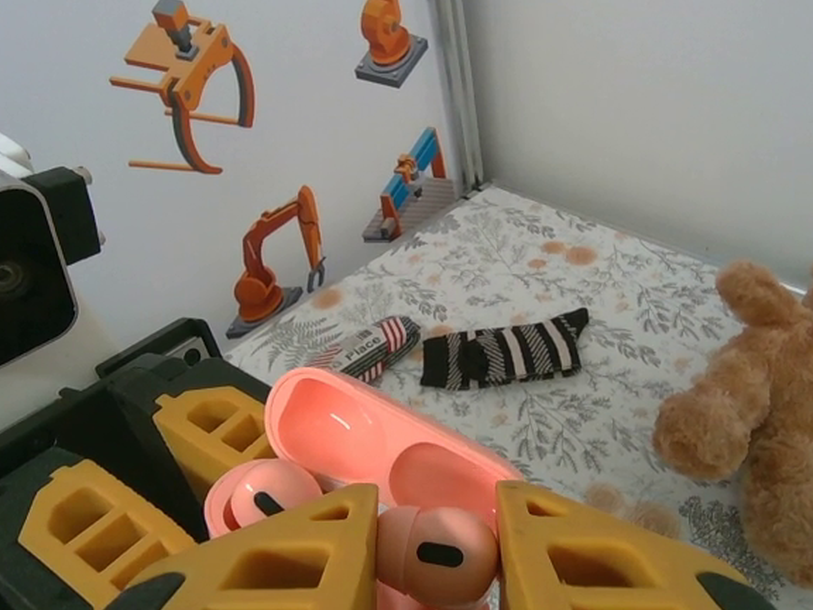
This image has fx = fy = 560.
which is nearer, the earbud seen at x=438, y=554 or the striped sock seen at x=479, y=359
The earbud.
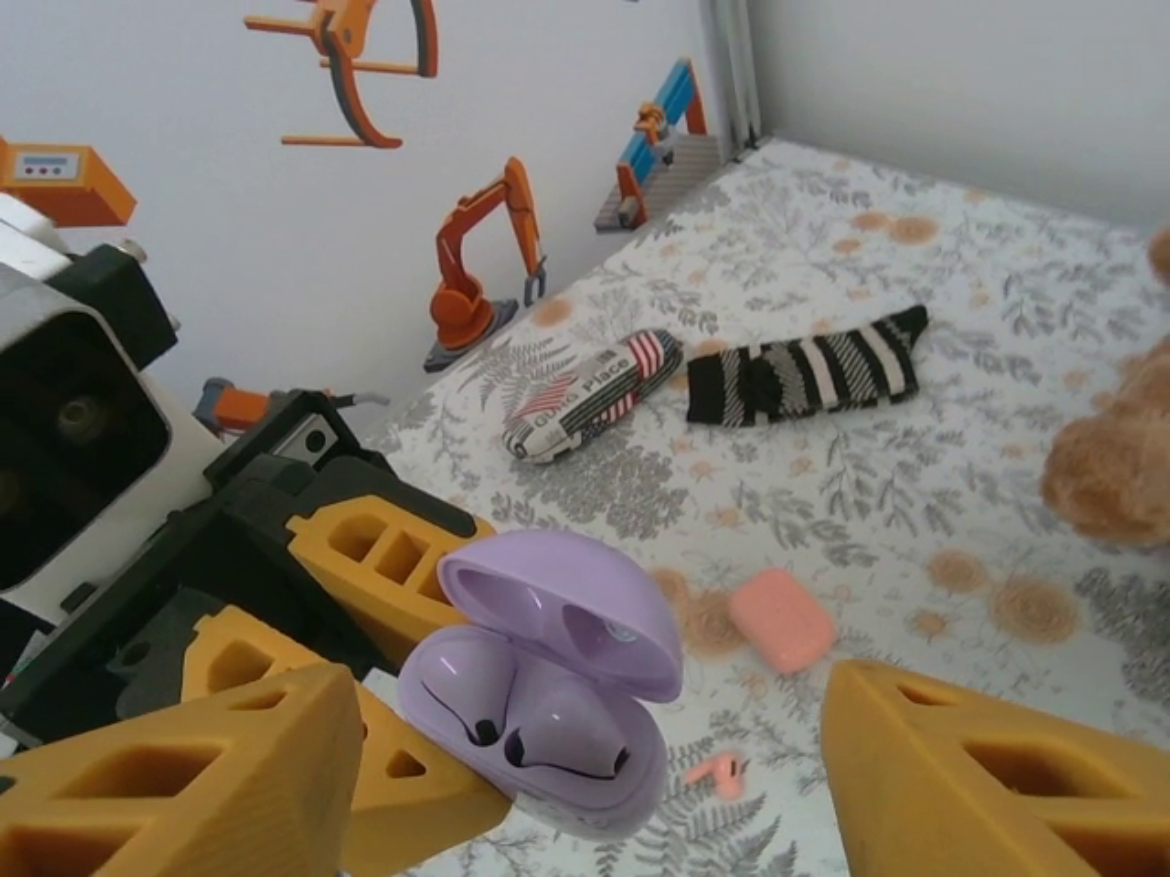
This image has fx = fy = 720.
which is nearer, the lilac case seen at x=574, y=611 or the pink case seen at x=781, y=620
The lilac case.
